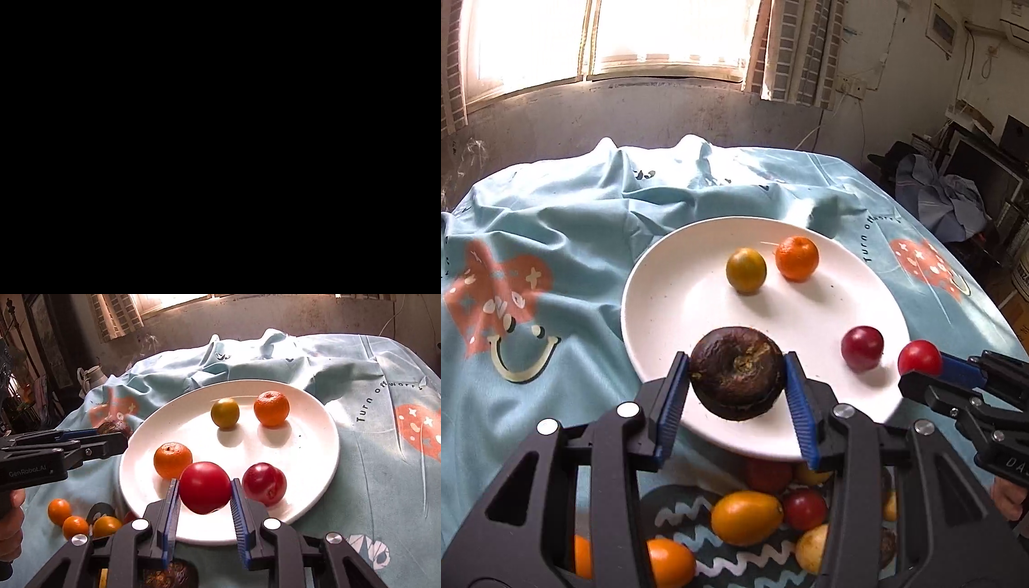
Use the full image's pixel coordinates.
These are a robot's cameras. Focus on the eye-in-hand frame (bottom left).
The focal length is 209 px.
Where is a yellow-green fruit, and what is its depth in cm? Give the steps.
Position in the image: (225, 412)
Edge pixels: (225, 397), (225, 431)
Span in the image = 431 - 397 = 34 px
Real span: about 4.3 cm
Depth = focal length * real span / span in the image = 209 * 4.3 / 34 = 26.4 cm
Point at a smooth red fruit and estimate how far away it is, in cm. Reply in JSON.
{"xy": [205, 488], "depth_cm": 10.3}
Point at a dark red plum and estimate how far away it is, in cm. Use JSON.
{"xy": [264, 484], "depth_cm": 16.2}
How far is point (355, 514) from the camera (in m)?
0.137
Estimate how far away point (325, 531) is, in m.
0.141
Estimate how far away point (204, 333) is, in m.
1.048
